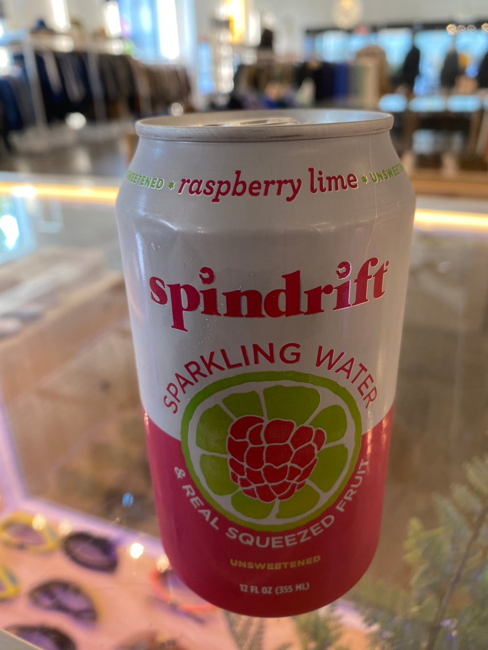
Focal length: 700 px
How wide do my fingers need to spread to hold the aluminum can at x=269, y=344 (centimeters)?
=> Roughly 6.0 cm.
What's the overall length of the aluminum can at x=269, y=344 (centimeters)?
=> 11.4 cm or so.
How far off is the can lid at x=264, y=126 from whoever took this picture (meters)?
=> Estimated at 0.148 m.
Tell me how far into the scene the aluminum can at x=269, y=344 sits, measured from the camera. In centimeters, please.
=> 15.4 cm or so.
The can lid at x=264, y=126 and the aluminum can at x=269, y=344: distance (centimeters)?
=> Around 4.7 cm.
